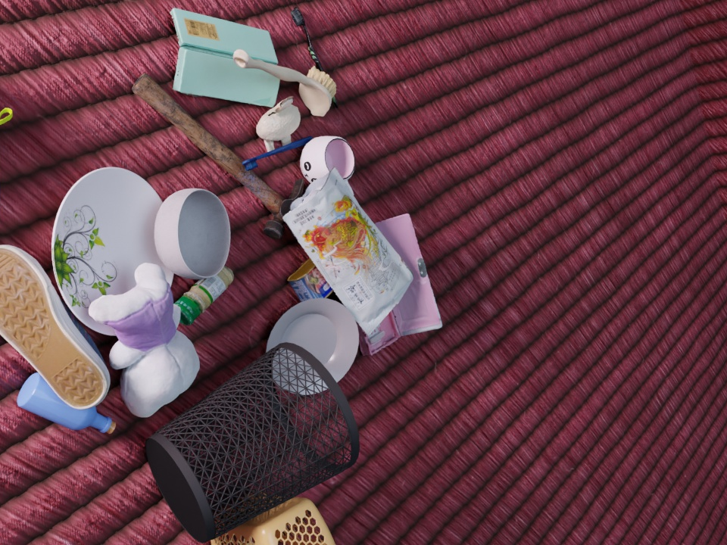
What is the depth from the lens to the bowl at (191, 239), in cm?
102.1
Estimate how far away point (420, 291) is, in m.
1.255
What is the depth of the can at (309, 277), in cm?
120.0
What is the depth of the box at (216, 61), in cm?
110.3
